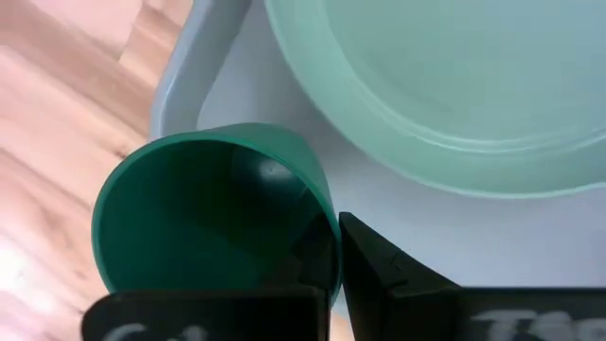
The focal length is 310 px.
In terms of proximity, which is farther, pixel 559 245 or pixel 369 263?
pixel 559 245

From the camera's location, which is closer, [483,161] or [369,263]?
[369,263]

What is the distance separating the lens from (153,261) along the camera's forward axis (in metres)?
0.11

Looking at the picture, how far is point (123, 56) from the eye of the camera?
8.08 inches

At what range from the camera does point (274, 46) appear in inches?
7.34

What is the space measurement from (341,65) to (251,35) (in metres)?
0.06

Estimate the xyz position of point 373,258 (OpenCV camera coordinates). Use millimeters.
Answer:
(16, 20, 71)

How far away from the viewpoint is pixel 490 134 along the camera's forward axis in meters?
0.17

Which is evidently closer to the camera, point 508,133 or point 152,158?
point 152,158

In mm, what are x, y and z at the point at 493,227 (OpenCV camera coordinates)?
(120, 34, 194)

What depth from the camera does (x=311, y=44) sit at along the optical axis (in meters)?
0.16

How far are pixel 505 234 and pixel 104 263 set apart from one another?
215mm

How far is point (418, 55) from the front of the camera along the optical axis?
172 mm

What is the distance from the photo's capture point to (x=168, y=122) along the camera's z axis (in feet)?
0.64

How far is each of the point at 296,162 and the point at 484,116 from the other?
13.7 centimetres

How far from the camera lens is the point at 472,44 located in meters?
0.17

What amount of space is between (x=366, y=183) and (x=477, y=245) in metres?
0.08
